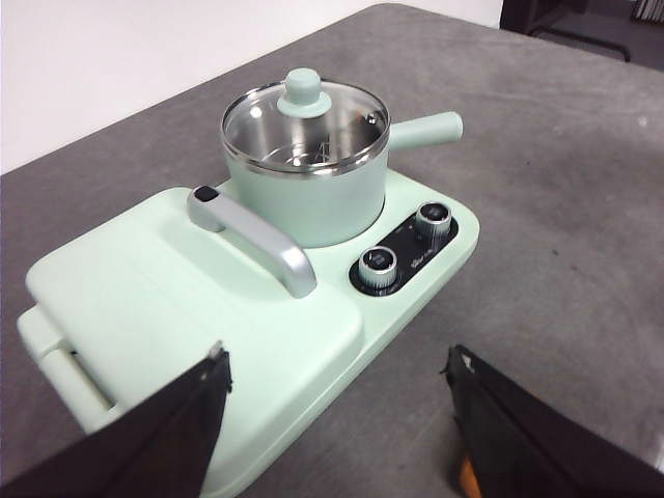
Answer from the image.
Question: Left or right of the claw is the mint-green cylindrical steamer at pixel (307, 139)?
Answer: left

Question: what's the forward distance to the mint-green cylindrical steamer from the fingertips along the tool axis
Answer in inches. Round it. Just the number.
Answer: 14

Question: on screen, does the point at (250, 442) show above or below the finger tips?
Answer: below

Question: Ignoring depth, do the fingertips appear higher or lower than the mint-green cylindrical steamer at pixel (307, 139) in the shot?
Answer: lower

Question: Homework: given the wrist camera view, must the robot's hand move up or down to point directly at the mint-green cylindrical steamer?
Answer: up

